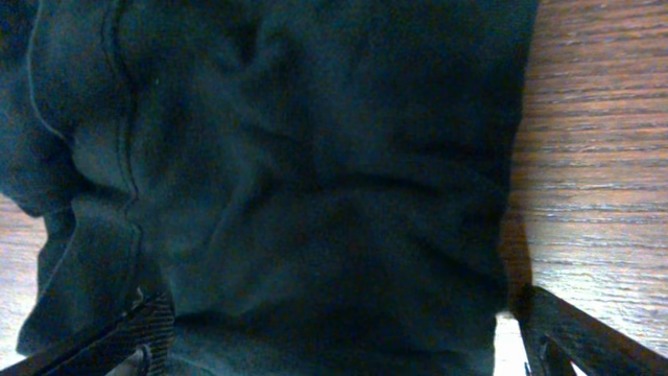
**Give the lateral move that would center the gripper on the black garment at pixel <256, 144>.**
2.1 cm left

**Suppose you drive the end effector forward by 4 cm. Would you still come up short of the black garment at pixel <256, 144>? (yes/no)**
No

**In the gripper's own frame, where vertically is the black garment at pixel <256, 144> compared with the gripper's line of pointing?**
4.3 cm up

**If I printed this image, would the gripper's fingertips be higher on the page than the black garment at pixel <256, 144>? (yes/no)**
No

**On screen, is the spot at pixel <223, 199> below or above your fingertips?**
Above

